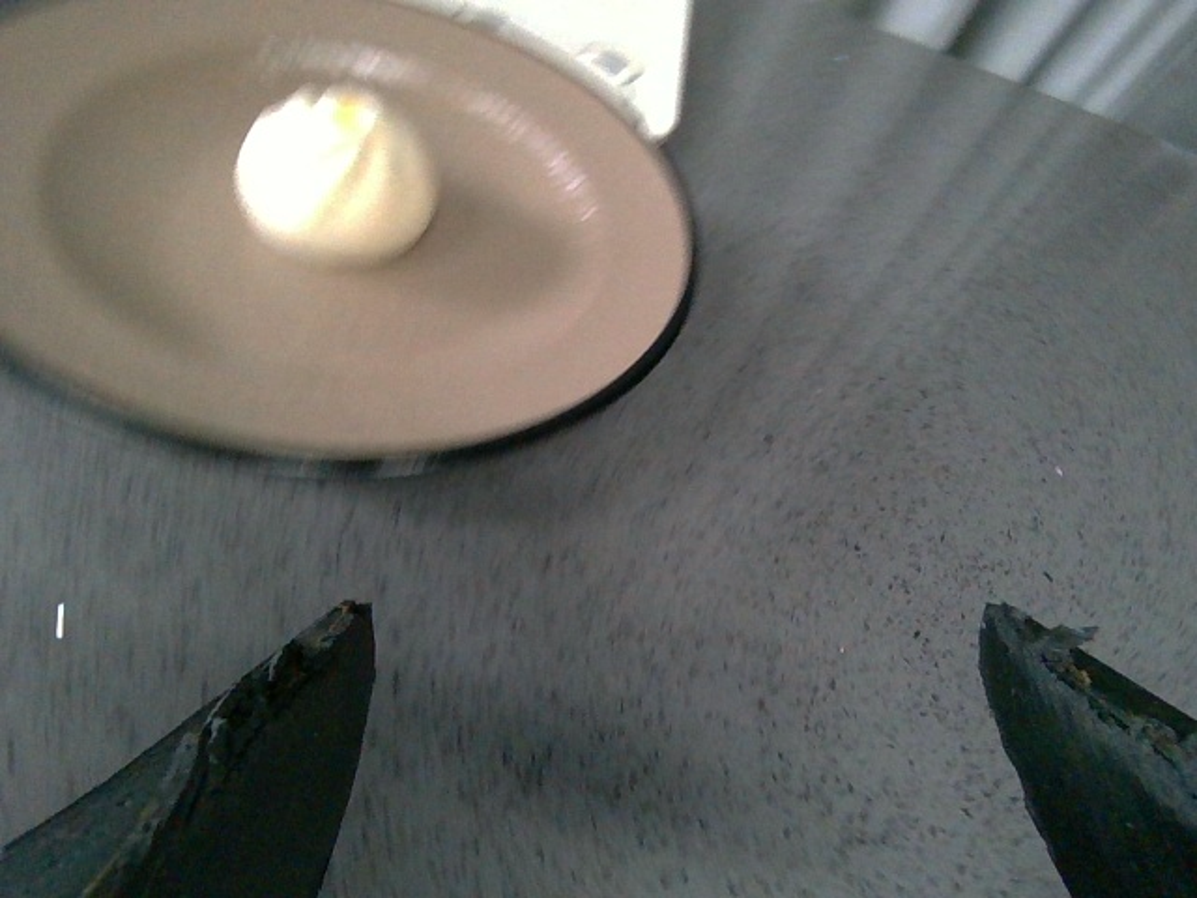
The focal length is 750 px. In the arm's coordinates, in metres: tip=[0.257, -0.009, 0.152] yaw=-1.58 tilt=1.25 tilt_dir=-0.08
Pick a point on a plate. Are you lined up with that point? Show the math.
Plate: at (537, 294)
Going straight down, the gripper lands at: (522, 841)
Offset right in the picture ≈ -0.015 m (measured in the arm's xy plane; from this camera angle, the point appears right of the landing spot)
Offset up in the picture ≈ 0.166 m
Picture right, in the arm's axes = (cos(yaw), sin(yaw)) = (cos(-1.58), sin(-1.58)) = (-0.009, -1.000)
Picture up, in the arm's axes = (-sin(yaw), cos(yaw)) = (1.000, -0.009)
Move = offset right * picture right + offset up * picture up = -0.015 * (-0.009, -1.000) + 0.166 * (1.000, -0.009) = (0.166, 0.014) m
Target = tip + move = (0.257, -0.009) + (0.166, 0.014) = (0.423, 0.005) m
Distance to move = sqrt(0.166^2 + 0.014^2) = 0.167 m
Lined up (within 0.02 m)? 0.167 >= 0.02, so no
